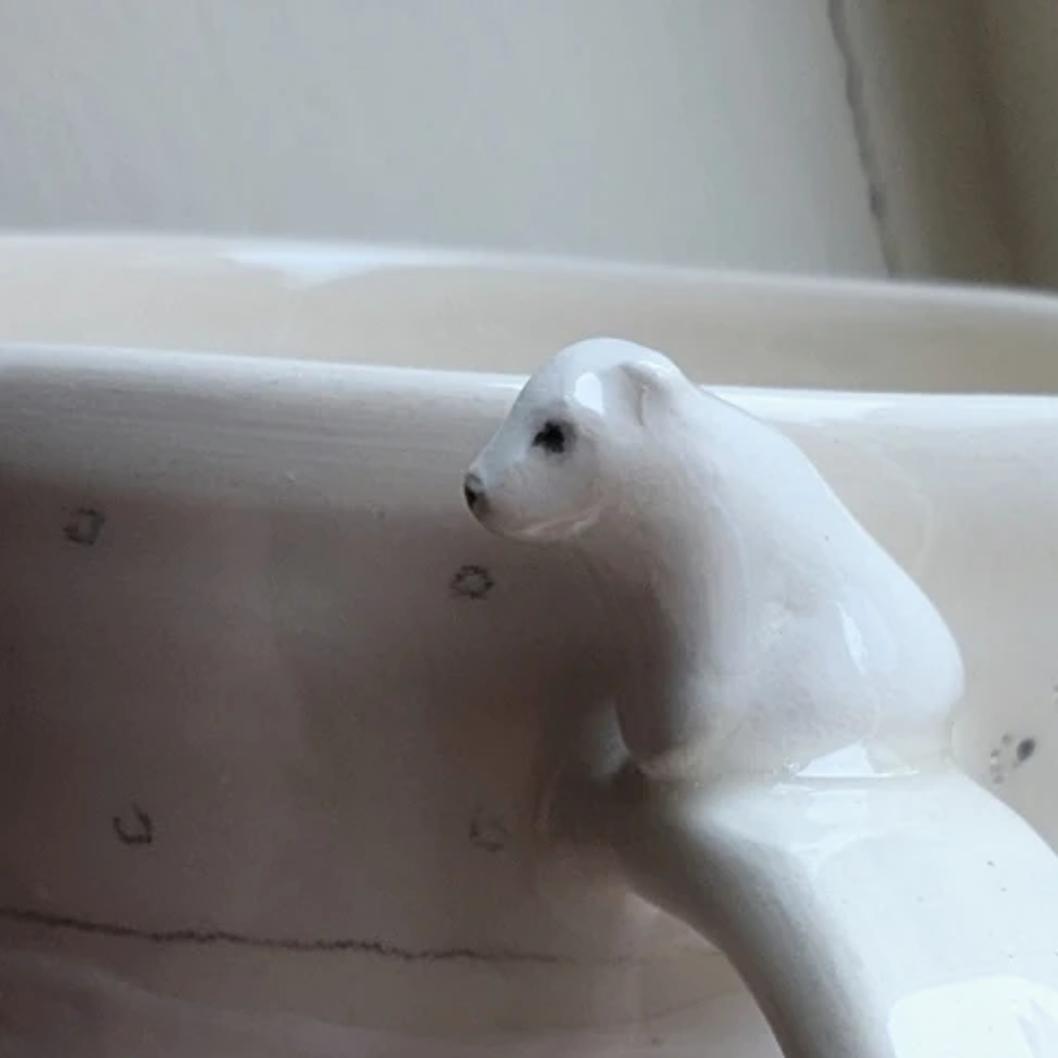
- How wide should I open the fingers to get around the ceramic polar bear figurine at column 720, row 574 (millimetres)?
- 16 millimetres.
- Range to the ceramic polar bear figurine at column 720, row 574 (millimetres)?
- 156 millimetres.
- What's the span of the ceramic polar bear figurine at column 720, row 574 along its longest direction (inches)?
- 1.1 inches.
